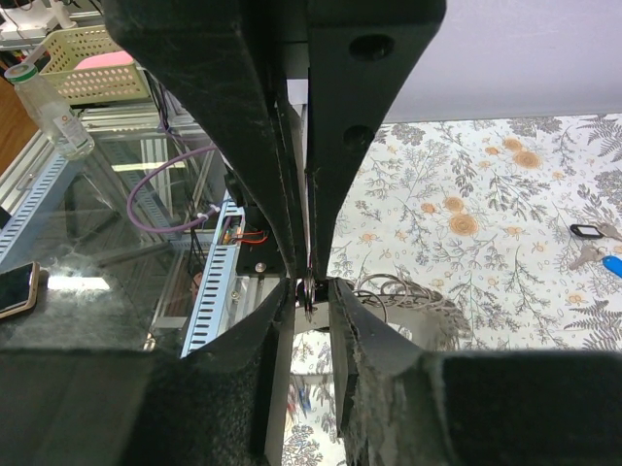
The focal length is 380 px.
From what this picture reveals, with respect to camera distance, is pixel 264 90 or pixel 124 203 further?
pixel 124 203

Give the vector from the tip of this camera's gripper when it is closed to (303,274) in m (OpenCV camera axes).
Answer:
(-0.004, -0.004, 0.002)

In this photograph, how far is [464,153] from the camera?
0.631 meters

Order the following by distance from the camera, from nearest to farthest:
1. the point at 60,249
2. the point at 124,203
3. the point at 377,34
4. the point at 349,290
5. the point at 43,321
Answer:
the point at 377,34 → the point at 349,290 → the point at 43,321 → the point at 60,249 → the point at 124,203

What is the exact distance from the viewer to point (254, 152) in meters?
0.099

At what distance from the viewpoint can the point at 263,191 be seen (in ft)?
0.369

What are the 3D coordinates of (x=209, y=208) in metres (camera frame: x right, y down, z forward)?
(-0.169, -0.047, 0.614)

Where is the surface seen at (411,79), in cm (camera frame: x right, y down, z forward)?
(18.1, -29.5, 70.4)

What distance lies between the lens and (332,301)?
12.6cm

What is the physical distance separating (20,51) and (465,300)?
1420mm

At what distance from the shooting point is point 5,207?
0.662 m

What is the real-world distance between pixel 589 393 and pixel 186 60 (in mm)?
72

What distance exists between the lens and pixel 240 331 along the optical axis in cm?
9.1

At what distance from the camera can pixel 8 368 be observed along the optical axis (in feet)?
0.110

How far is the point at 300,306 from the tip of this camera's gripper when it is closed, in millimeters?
12

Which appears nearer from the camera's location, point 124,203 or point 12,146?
point 124,203

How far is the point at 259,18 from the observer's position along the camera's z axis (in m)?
0.071

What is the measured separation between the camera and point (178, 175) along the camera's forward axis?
673 mm

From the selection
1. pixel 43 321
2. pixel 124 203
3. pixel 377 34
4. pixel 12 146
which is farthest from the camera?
pixel 12 146

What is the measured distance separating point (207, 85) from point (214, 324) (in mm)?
446

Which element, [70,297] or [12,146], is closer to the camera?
[70,297]

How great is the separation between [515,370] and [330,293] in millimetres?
106

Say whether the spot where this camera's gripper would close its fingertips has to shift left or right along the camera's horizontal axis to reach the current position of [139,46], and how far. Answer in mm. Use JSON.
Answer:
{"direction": "left", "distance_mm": 28}

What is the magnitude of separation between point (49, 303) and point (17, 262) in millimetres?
114

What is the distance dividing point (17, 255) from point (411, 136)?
0.678 metres

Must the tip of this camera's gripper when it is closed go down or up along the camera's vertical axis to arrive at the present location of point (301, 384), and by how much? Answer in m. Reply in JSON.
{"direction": "down", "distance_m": 0.148}

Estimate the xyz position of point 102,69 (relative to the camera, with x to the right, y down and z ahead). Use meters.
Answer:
(-0.446, -0.354, 0.792)
